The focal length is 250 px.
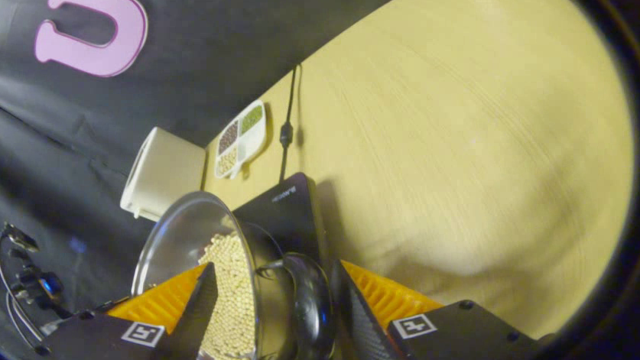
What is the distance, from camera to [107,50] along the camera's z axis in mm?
281

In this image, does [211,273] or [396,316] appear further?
[211,273]

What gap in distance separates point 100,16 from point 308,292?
1.898ft

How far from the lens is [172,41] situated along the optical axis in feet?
1.073

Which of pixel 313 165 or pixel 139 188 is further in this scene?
pixel 139 188

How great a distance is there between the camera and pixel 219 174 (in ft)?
1.539

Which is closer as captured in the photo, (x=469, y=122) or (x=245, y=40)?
(x=469, y=122)

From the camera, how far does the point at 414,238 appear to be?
0.211 meters

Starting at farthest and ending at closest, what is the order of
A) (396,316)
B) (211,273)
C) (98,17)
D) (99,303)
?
(99,303)
(98,17)
(211,273)
(396,316)

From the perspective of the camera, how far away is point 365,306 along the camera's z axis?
0.092 m

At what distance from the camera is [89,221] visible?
51.8 centimetres

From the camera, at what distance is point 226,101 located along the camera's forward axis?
498 millimetres

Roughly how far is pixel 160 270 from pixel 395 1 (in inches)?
26.88

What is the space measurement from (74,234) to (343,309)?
872mm

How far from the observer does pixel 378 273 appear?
0.712 feet

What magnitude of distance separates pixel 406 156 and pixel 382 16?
1.139ft

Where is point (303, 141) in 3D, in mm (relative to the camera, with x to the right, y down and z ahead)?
(-25, -66, 369)

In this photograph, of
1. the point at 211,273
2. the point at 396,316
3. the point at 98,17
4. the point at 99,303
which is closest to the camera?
the point at 396,316

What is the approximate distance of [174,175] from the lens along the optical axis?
47.0 cm

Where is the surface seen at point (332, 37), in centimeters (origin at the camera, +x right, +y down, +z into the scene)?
(4.1, -32.3, 41.6)

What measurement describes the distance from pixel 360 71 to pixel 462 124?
20.2 cm

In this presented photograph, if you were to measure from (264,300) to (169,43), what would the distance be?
49.4cm

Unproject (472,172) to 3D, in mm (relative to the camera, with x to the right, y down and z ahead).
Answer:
(144, -5, 196)
